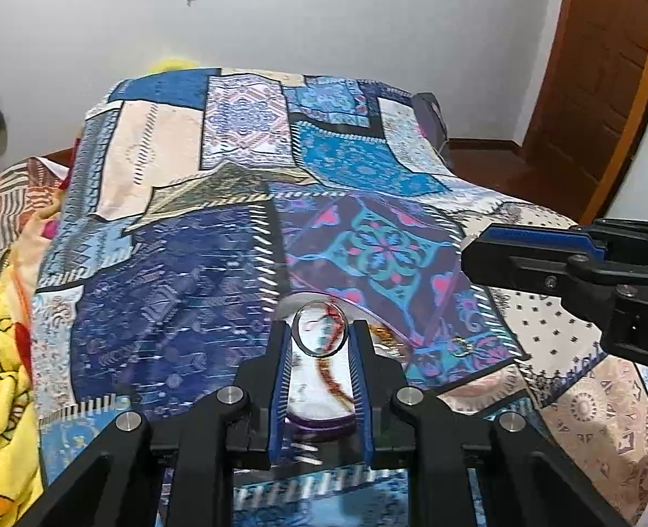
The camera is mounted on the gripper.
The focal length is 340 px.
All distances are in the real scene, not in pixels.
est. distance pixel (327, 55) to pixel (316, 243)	1334 mm
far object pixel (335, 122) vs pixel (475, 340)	Pixel (335, 122)
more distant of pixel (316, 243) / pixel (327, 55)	Pixel (327, 55)
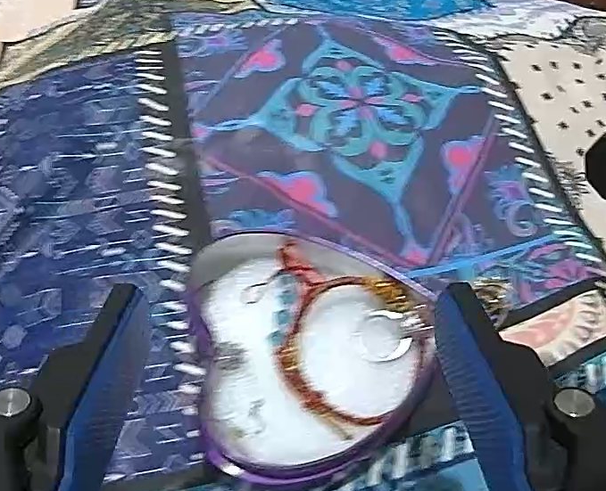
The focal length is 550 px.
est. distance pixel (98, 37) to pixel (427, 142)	253 mm
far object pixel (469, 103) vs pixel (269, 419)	Pixel (469, 103)
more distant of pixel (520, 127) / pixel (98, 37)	Pixel (98, 37)
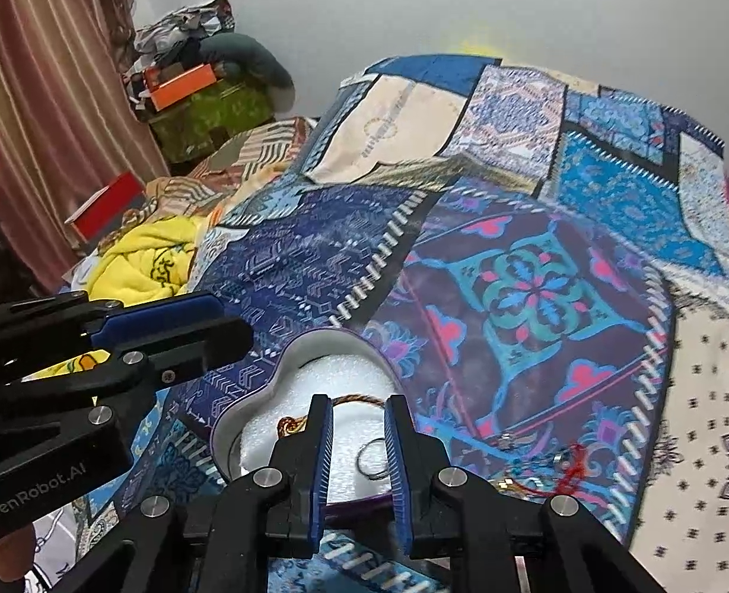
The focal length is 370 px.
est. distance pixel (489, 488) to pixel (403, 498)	20 mm
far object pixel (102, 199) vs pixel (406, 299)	Pixel (102, 199)
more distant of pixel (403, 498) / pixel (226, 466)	Pixel (226, 466)
